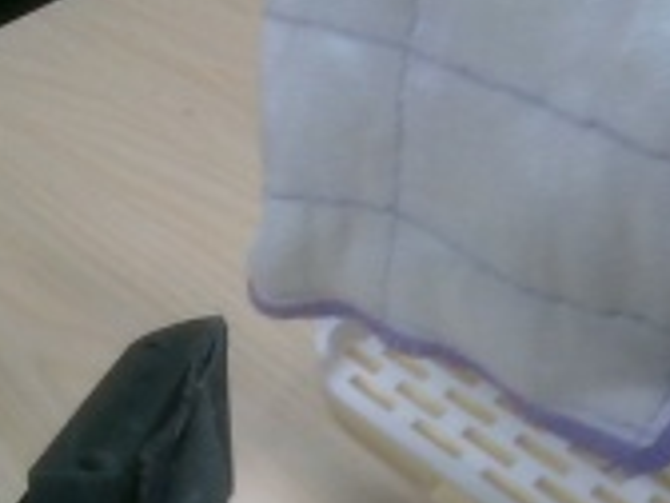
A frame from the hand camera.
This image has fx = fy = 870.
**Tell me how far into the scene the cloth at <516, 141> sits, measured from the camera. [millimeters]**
around 186 mm

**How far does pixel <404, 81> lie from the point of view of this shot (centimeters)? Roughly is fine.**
around 20 cm

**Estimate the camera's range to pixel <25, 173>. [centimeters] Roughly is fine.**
around 47 cm

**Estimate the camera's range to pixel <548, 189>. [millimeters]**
around 185 mm

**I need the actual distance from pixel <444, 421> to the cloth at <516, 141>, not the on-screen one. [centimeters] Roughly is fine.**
around 14 cm

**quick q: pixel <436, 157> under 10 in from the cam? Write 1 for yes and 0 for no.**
1

